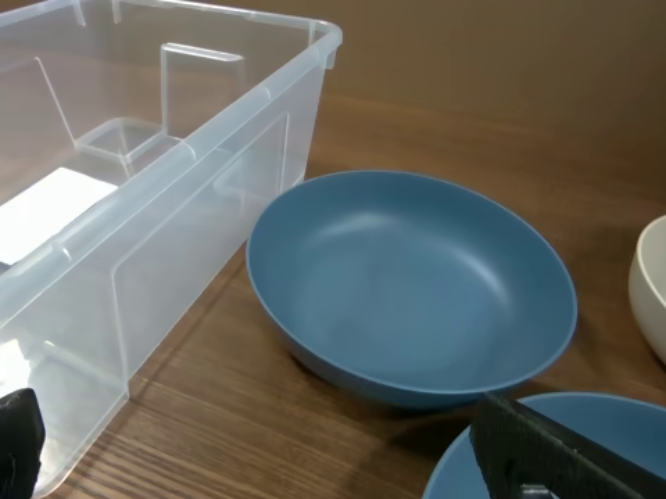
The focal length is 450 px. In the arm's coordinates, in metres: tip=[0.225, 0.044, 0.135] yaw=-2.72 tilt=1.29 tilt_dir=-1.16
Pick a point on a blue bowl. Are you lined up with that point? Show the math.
Blue bowl: pixel (648, 441)
Spot straight below the gripper: below the picture
Offset right in the picture ≈ 0.178 m
Offset up in the picture ≈ 0.050 m
Picture right, in the arm's axes = (cos(yaw), sin(yaw)) = (cos(-2.72), sin(-2.72)) = (-0.912, -0.409)
Picture up, in the arm's axes = (-sin(yaw), cos(yaw)) = (0.409, -0.912)
Move = offset right * picture right + offset up * picture up = 0.178 * (-0.912, -0.409) + 0.050 * (0.409, -0.912) = (-0.142, -0.118) m
Target = tip + move = (0.225, 0.044) + (-0.142, -0.118) = (0.083, -0.074) m
Distance to move = sqrt((-0.142)^2 + (-0.118)^2) = 0.185 m
Lined up (within 0.02 m)? 0.185 >= 0.02, so no
